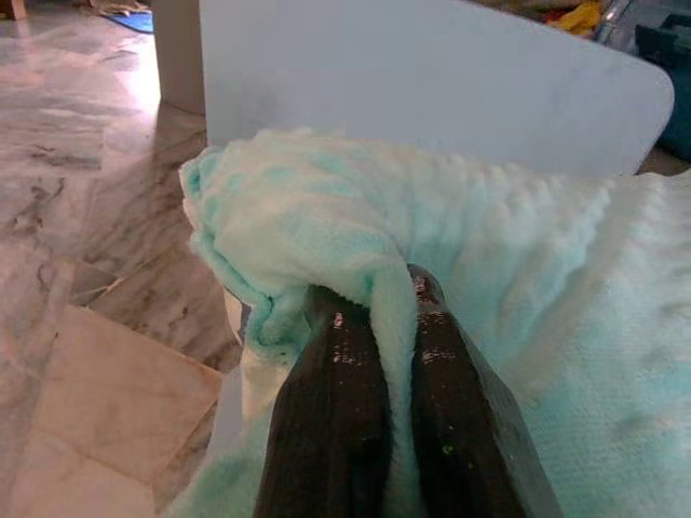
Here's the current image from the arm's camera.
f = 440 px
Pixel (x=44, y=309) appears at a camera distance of 32.5 in.
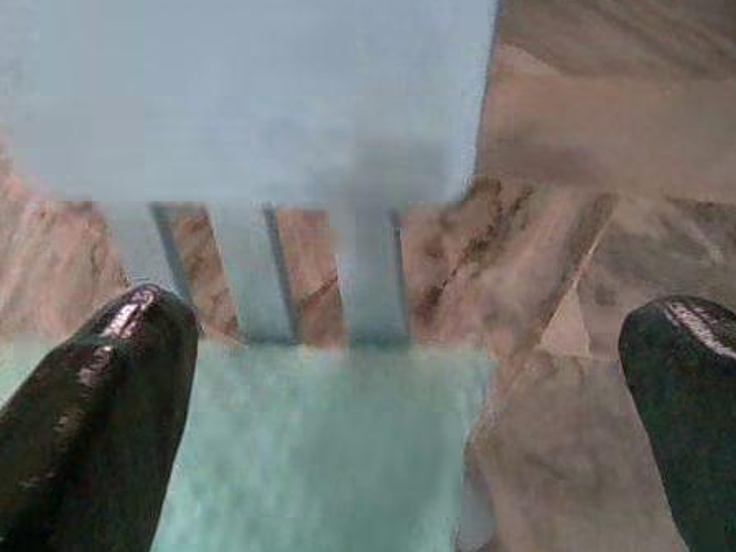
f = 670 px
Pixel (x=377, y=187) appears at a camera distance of 16.4 in.
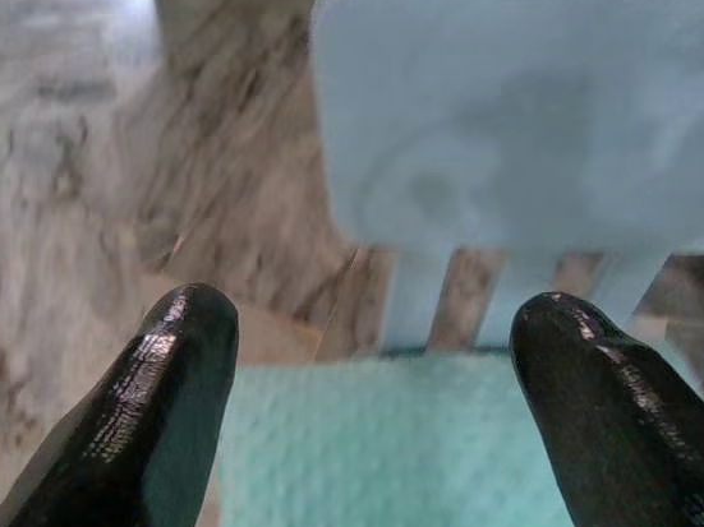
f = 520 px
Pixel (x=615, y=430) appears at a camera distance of 2.8 in.
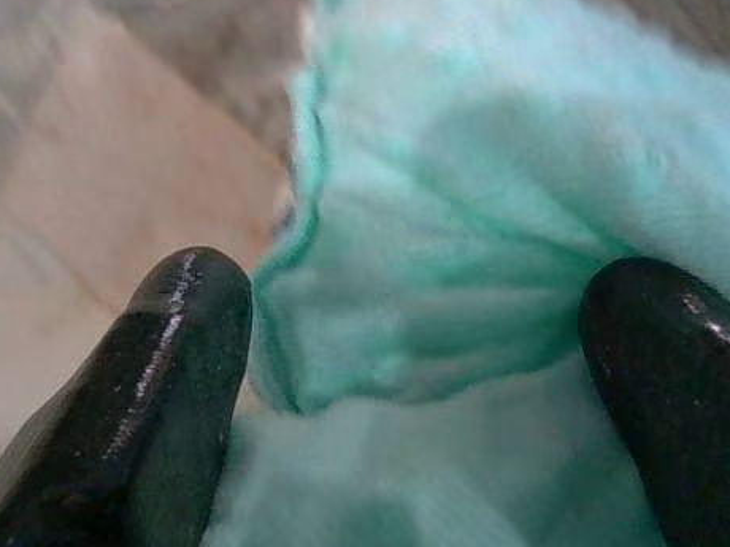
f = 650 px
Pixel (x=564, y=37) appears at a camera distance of 5.3 in.
